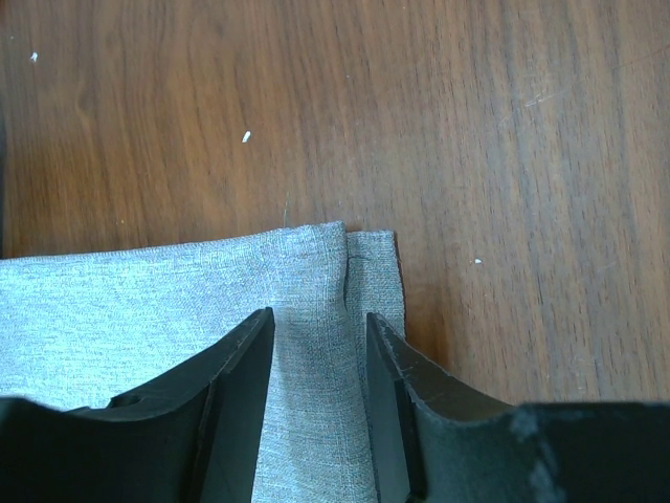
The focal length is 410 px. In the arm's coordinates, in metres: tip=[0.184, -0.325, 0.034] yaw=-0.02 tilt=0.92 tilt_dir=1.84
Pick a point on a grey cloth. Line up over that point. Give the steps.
Grey cloth: pixel (94, 324)
Where the gripper would land: (323, 320)
Gap right in the image ≈ -0.108 m
Gap up in the image ≈ -0.007 m
Image right, in the arm's axes = (cos(yaw), sin(yaw)) = (cos(-0.02), sin(-0.02)) = (1.000, -0.020)
Image up, in the arm's axes = (-sin(yaw), cos(yaw)) = (0.020, 1.000)
Move = gap right × image right + gap up × image up = -0.108 × (1.000, -0.020) + (-0.007) × (0.020, 1.000) = (-0.108, -0.005) m
New position = tip + move = (0.184, -0.325) + (-0.108, -0.005) = (0.076, -0.330) m
Length of the move = √((-0.108)² + (-0.005)²) = 0.108 m
Lined up already (within 0.02 m)? 0.108 ≥ 0.02, so no
